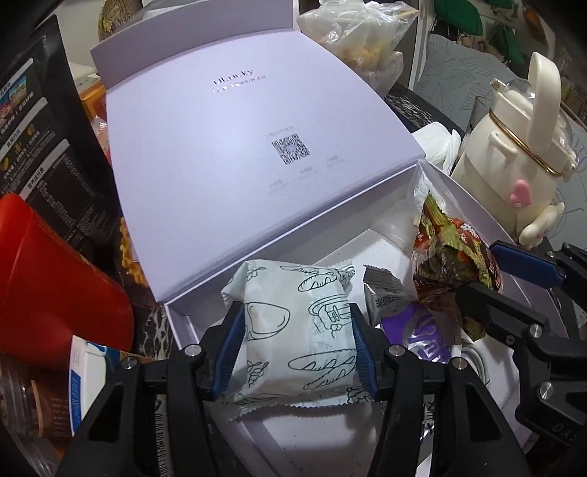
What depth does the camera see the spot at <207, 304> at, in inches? ~4.9 inches
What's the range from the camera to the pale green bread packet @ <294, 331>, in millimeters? ~89 millimeters
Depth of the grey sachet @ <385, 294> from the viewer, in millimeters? ~110 millimeters
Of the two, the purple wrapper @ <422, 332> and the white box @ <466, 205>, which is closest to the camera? the purple wrapper
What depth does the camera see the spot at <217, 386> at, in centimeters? ~6.2 centimeters
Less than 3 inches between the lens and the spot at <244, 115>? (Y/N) N
